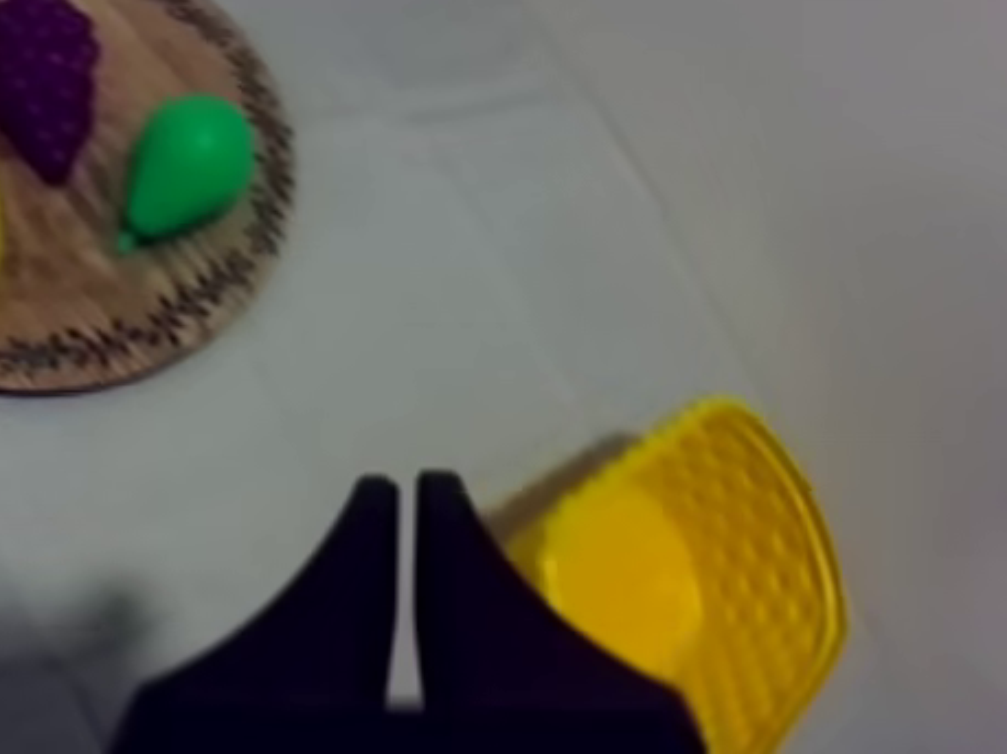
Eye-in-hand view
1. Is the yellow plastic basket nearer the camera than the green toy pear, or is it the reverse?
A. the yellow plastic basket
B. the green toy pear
B.
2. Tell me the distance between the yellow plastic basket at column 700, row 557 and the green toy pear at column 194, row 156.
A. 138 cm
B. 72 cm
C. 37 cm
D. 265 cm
C.
